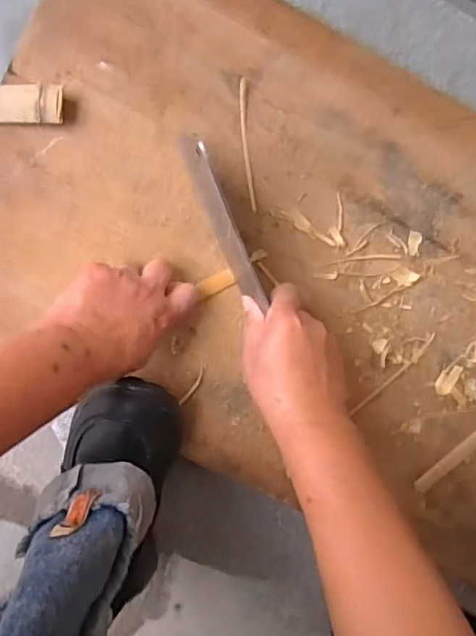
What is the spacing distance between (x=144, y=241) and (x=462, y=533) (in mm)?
416

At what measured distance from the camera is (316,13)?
53.5 centimetres

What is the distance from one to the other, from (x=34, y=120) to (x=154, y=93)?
0.107 metres

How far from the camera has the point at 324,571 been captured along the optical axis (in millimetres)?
369

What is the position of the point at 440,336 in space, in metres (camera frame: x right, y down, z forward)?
(0.192, 0.017, 0.556)

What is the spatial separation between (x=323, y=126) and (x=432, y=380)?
260 mm

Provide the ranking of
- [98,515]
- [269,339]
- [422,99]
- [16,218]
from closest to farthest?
[98,515] → [269,339] → [16,218] → [422,99]

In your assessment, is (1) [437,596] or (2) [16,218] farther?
(2) [16,218]

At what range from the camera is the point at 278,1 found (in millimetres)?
501

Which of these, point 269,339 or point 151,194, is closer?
point 269,339

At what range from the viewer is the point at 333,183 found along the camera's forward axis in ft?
1.721

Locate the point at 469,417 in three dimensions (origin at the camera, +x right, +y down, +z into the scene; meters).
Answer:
(0.222, 0.095, 0.566)

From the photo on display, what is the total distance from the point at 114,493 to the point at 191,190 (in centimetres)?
26.9

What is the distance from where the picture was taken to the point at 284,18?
0.501m

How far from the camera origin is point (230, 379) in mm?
523

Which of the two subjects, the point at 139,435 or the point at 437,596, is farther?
the point at 139,435

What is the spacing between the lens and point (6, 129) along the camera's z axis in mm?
472

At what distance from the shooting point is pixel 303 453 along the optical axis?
400 mm

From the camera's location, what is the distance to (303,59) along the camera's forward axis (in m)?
0.507

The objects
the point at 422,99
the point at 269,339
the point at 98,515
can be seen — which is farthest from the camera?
the point at 422,99

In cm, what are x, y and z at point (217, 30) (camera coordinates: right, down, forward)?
(-1.9, -25.6, 49.2)

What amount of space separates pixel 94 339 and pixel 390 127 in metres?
0.334

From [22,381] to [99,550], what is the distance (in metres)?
0.108
